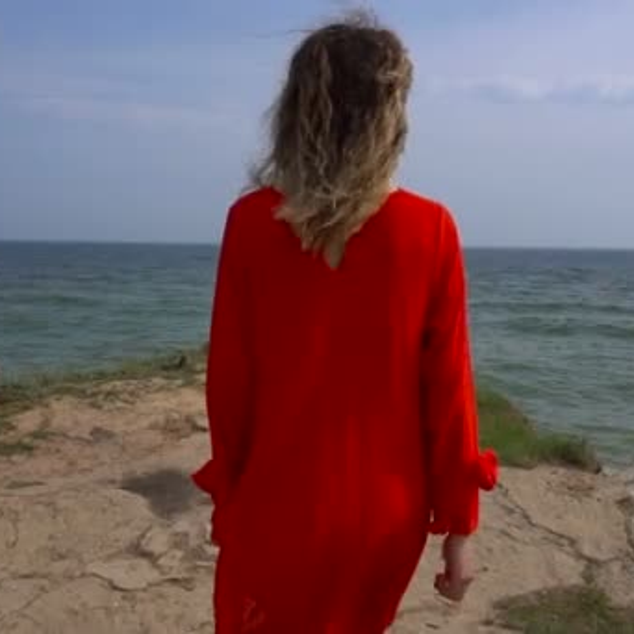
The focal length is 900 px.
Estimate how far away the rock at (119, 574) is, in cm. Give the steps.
Endpoints: (89, 573), (156, 569)
Real span: about 32.4 cm
Span in the image = sqrt((156 - 89)^2 + (573 - 569)^2) = 67 px
Distance = focal length * real span / span in the image = 900 * 32.4 / 67 = 435.2 cm
